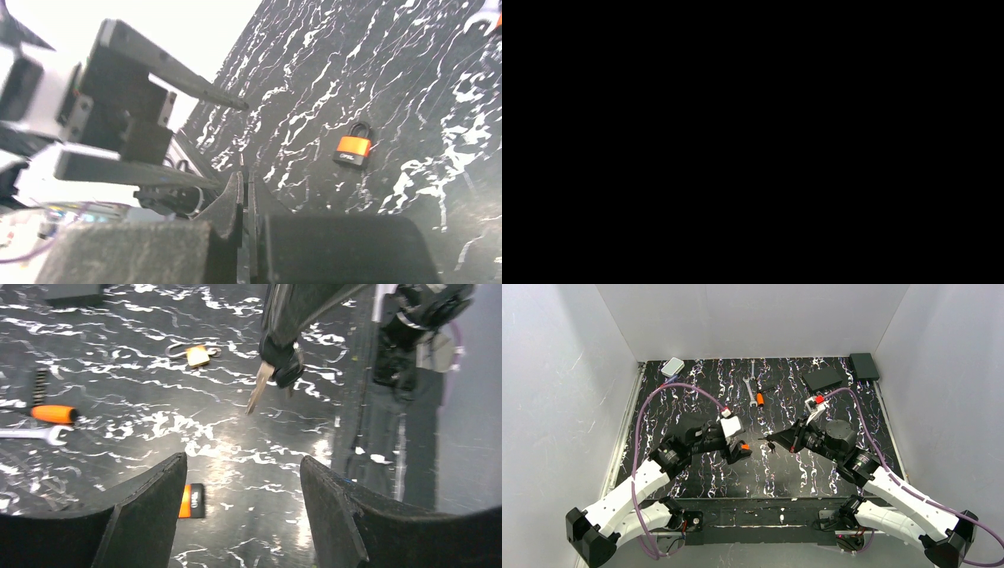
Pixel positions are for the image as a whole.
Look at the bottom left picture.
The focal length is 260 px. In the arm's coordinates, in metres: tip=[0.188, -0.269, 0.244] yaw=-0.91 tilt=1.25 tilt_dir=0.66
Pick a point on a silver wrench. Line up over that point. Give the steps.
Silver wrench: at (32, 433)
Going straight down, the gripper lands at: (245, 500)
Gap right in the image ~ -0.335 m
Gap up in the image ~ 0.100 m
Image right, in the arm's axes = (cos(yaw), sin(yaw)) = (cos(-0.91), sin(-0.91)) = (0.614, -0.790)
Image up, in the arm's axes = (-sin(yaw), cos(yaw)) = (0.790, 0.614)
Move = gap right * image right + gap up * image up = -0.335 * (0.614, -0.790) + 0.100 * (0.790, 0.614) = (-0.127, 0.326) m
Goal = tip + move = (0.188, -0.269) + (-0.127, 0.326) = (0.061, 0.057) m
Length of the move = sqrt((-0.127)**2 + 0.326**2) = 0.350 m
Lined up before moving (within 0.02 m)? 0.350 >= 0.02, so no
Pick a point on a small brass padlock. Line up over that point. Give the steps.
Small brass padlock: at (198, 355)
Going straight down, the gripper lands at: (245, 500)
Gap right in the image ~ -0.081 m
Gap up in the image ~ 0.239 m
Image right, in the arm's axes = (cos(yaw), sin(yaw)) = (cos(-0.91), sin(-0.91)) = (0.614, -0.790)
Image up, in the arm's axes = (-sin(yaw), cos(yaw)) = (0.790, 0.614)
Move = gap right * image right + gap up * image up = -0.081 * (0.614, -0.790) + 0.239 * (0.790, 0.614) = (0.139, 0.211) m
Goal = tip + move = (0.188, -0.269) + (0.139, 0.211) = (0.327, -0.058) m
Length of the move = sqrt(0.139**2 + 0.211**2) = 0.253 m
Lined up before moving (within 0.02 m)? 0.253 >= 0.02, so no
